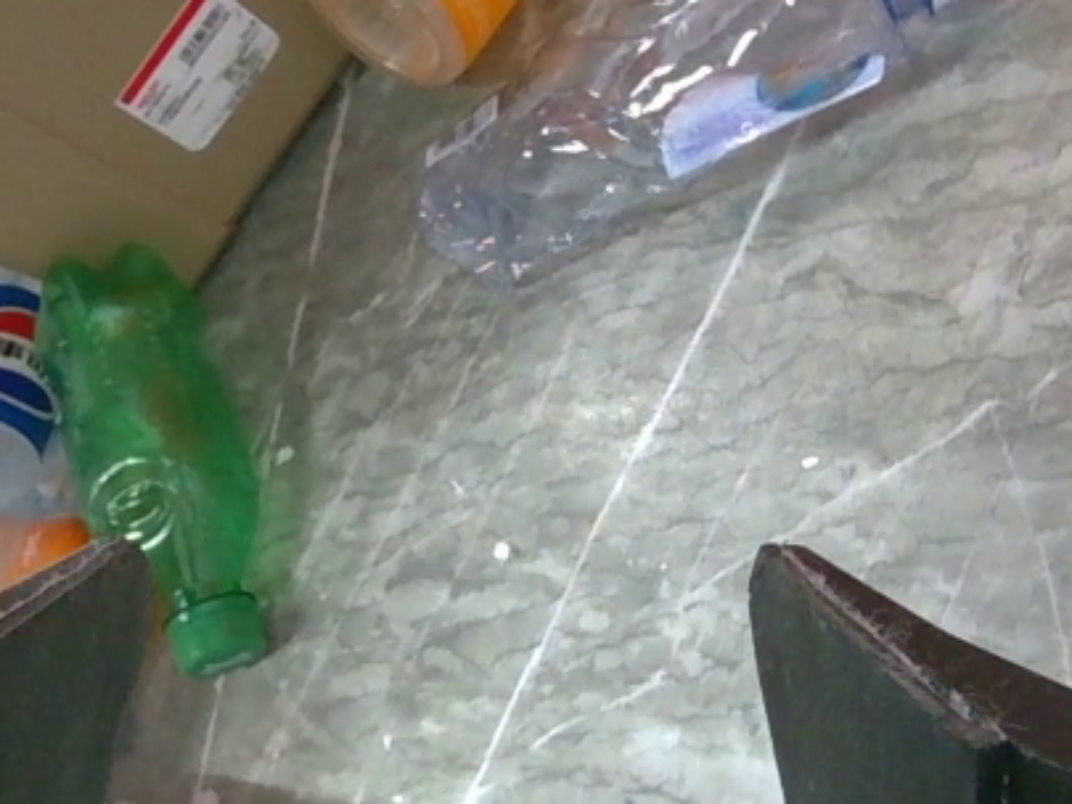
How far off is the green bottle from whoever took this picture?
About 15 inches
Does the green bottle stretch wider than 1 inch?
Yes
